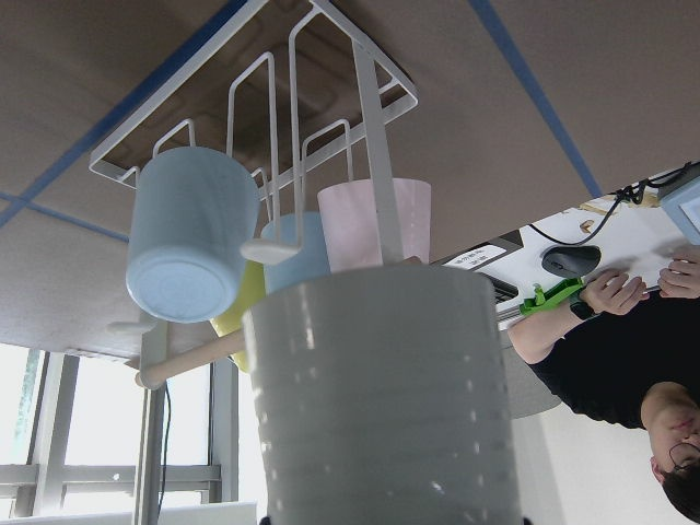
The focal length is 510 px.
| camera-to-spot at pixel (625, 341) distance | 1.21 meters |
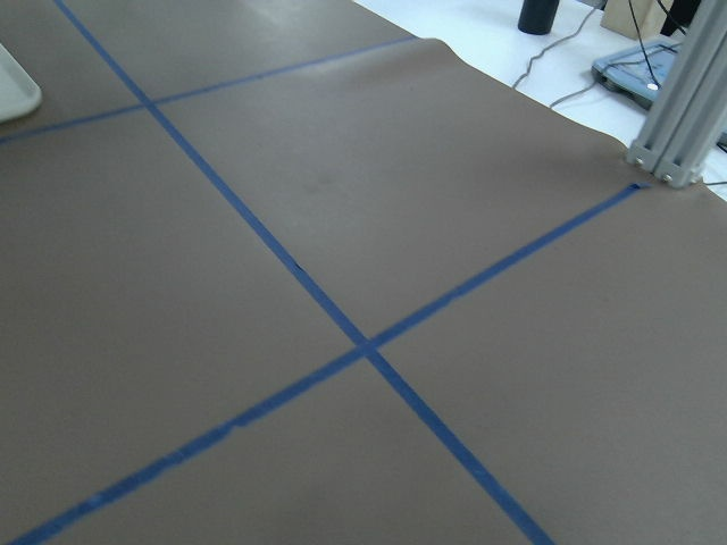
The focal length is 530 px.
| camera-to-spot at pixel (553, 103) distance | 0.86 meters |
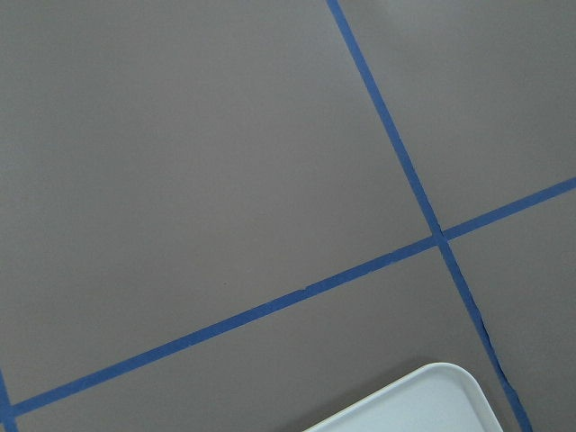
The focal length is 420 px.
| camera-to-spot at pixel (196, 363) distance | 0.36 meters |
